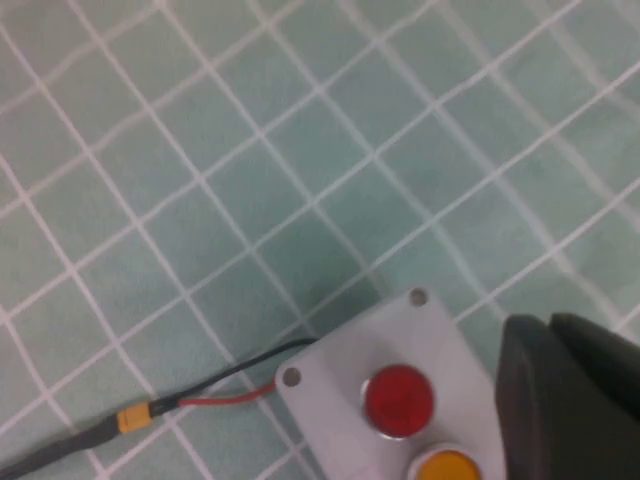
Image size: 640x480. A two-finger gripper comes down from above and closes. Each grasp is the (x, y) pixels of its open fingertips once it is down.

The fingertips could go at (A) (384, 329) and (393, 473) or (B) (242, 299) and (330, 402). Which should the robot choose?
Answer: A

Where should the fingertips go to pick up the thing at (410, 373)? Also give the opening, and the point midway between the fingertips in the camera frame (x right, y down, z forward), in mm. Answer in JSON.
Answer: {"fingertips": [[347, 349], [449, 455]], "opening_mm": 53, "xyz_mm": [32, 58, 230]}

